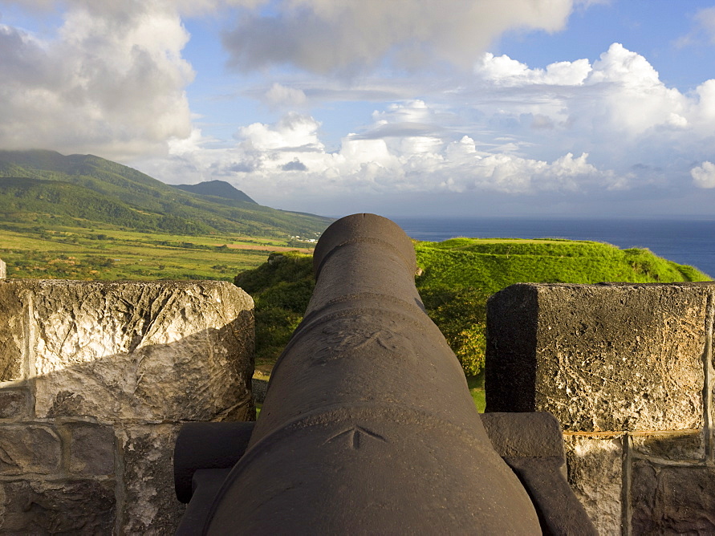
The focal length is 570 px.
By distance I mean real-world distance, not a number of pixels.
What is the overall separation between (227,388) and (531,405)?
4.56ft

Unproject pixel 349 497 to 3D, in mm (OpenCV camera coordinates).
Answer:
(-14, 401, 998)

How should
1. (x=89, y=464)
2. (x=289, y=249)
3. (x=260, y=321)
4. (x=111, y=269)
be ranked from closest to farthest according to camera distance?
(x=89, y=464), (x=260, y=321), (x=289, y=249), (x=111, y=269)

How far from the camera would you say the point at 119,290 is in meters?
2.56

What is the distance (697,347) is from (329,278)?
1.71 metres

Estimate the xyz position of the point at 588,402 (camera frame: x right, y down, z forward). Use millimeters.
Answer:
(1039, 605, 2555)

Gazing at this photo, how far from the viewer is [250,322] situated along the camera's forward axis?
271 centimetres

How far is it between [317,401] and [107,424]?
1633 millimetres

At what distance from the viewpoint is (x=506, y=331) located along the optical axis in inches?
109

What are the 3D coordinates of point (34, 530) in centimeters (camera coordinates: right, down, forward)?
(-144, 117, 255)

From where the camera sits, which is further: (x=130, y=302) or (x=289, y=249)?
(x=289, y=249)

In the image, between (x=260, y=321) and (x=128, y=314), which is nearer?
(x=128, y=314)

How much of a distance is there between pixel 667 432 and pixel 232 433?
195cm

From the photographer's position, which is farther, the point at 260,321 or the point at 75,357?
the point at 260,321

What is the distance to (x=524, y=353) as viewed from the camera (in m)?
2.64

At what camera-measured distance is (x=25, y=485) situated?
8.34ft

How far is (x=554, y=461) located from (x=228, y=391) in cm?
145

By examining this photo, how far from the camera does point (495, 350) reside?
2869 mm

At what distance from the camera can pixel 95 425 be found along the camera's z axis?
8.35 feet

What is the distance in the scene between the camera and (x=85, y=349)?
8.38ft

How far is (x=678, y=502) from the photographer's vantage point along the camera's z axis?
101 inches

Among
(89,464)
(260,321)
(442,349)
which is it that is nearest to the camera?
(442,349)

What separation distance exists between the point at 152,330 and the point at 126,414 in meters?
0.39
